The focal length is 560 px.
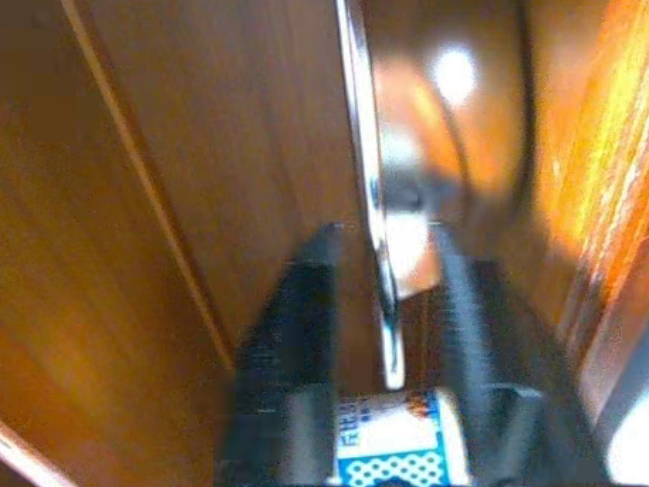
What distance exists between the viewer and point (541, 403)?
0.075 meters

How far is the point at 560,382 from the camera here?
7.9 cm

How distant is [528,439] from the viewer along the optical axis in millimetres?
74

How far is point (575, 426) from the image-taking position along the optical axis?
7.3 centimetres

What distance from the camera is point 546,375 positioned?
0.262 feet

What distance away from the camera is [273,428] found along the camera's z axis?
7.4 centimetres

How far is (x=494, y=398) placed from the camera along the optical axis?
2.99 inches

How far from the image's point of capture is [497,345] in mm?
84
